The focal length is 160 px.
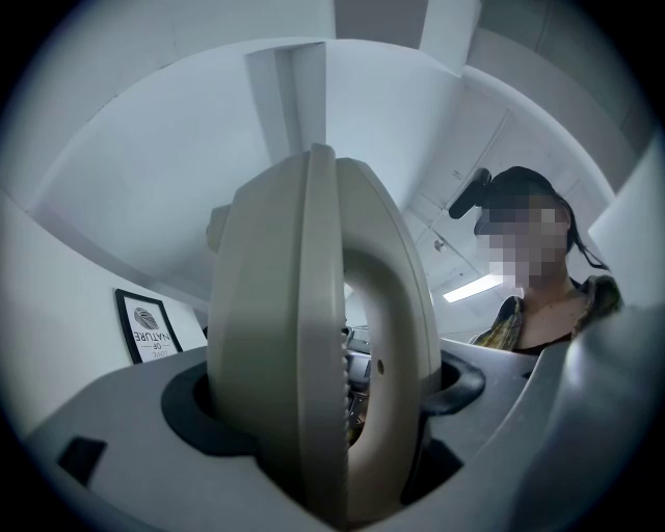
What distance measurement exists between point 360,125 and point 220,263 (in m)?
0.69

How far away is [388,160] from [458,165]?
3.519ft

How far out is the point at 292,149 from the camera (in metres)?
0.54

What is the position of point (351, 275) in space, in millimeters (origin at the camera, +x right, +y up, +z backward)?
(11, -7, -87)

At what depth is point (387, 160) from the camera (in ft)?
2.69

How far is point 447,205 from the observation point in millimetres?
1534

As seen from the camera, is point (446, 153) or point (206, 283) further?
point (446, 153)

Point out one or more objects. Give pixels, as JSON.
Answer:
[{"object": "telephone", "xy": [313, 343]}]

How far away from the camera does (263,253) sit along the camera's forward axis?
68mm

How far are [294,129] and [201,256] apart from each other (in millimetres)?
647

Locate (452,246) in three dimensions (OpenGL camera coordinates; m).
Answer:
(1.624, 0.219, -1.799)

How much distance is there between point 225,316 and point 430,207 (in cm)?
223.2

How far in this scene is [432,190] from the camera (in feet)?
5.15

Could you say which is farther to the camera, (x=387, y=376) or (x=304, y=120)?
(x=304, y=120)

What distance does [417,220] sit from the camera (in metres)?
2.01

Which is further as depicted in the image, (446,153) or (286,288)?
(446,153)

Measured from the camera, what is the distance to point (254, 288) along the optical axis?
0.06 meters

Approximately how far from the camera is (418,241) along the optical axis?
224.1 cm
